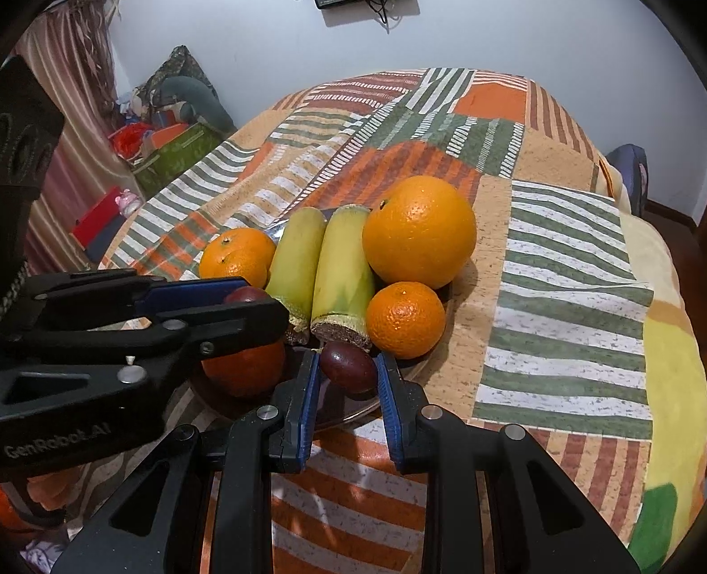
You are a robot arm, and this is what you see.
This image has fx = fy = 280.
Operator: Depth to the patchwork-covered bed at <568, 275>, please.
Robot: 15.3 cm
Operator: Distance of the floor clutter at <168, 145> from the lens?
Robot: 106.0 cm
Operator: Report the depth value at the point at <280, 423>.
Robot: 7.3 cm
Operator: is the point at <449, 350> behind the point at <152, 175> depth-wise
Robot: no
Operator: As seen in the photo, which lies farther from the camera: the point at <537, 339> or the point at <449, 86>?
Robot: the point at <449, 86>
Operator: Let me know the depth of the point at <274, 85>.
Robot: 110.2 cm
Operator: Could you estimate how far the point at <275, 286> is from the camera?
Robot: 16.0 cm
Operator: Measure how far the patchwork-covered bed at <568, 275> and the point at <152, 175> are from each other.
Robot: 174.0 cm
